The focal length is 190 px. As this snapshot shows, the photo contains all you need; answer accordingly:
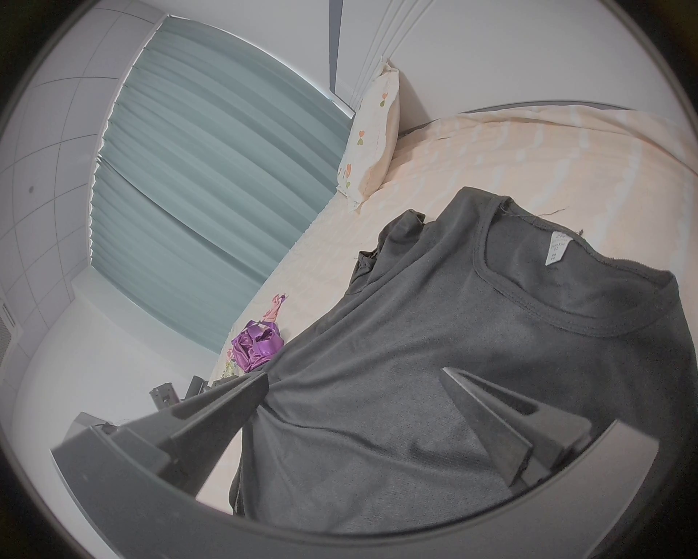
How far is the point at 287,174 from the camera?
51.71 inches

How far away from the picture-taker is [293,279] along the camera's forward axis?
2.263 ft

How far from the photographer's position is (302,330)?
0.384 meters

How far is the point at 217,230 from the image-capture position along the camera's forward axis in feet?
4.805

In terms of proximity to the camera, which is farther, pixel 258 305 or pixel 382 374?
pixel 258 305

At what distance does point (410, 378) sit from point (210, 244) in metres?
1.978

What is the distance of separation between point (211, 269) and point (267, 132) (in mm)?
1387

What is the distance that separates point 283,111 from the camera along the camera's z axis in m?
1.052

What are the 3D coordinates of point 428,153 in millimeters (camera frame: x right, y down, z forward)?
(197, -308, 387)

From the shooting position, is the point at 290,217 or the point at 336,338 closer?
the point at 336,338

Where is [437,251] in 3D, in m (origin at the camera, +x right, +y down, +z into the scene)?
(0.093, -0.029, 0.183)

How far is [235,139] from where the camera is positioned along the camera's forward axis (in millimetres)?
1093

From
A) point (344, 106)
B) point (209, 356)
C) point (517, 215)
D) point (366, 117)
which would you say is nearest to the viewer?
point (517, 215)

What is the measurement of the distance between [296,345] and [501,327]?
31.2 cm

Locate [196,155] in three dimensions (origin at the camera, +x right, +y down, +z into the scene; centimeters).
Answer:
(-123.1, -100.9, 108.8)

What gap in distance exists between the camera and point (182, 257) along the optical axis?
1550 millimetres

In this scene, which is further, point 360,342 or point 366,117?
point 366,117

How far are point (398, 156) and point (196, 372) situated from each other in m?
3.209

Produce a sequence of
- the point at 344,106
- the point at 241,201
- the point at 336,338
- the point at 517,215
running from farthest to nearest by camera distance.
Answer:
the point at 241,201, the point at 344,106, the point at 336,338, the point at 517,215

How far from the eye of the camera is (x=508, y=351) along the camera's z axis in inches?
3.86

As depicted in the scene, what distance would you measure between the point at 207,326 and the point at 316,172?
2293 mm

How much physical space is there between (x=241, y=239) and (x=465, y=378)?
183.8cm

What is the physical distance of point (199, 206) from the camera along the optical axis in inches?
51.92
